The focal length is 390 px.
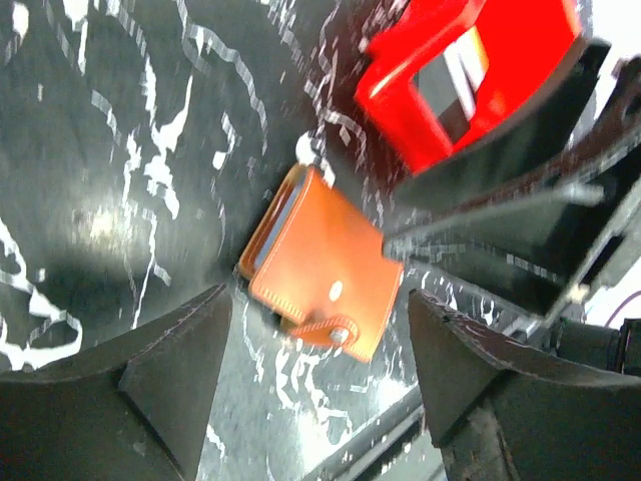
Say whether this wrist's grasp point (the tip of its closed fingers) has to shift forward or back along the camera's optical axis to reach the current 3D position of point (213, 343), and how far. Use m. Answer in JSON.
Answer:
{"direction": "back", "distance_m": 0.023}

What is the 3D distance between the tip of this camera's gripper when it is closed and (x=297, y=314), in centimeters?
6.1

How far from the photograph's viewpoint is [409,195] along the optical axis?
23.3 centimetres

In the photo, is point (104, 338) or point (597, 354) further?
point (597, 354)

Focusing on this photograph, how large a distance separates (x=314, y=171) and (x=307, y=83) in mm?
59

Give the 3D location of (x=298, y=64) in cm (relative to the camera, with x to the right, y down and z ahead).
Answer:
(-1.3, -10.5, 22.6)

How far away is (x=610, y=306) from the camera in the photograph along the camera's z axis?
58.5 centimetres

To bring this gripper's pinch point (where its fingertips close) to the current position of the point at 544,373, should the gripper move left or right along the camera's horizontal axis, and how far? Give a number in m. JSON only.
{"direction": "right", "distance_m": 0.043}

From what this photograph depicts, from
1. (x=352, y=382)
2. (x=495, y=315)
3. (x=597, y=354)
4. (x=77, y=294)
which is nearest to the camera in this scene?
(x=77, y=294)

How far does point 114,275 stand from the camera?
0.168 meters

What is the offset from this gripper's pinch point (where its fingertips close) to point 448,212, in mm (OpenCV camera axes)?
(59, -33, 26)

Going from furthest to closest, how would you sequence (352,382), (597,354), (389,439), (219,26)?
1. (597,354)
2. (389,439)
3. (352,382)
4. (219,26)

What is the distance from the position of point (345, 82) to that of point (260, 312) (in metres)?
0.153

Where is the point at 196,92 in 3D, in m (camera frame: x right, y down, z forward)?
(-0.061, -0.073, 0.188)

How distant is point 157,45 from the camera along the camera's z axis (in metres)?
0.175

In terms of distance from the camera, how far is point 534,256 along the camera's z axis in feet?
0.548

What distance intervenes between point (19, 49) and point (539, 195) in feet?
0.661

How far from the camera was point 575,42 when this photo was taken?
0.183 metres

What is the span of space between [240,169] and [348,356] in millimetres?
141

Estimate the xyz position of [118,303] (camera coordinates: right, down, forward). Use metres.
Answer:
(-0.089, 0.026, 0.169)

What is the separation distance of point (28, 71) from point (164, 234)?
80mm

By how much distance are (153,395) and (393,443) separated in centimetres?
26.5

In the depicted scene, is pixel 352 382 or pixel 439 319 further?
pixel 352 382

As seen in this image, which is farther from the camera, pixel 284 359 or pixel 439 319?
pixel 284 359

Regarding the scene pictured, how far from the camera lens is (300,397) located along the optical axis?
23.7 centimetres

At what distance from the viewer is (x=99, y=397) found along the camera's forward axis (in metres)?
0.063

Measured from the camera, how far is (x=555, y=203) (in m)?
0.152
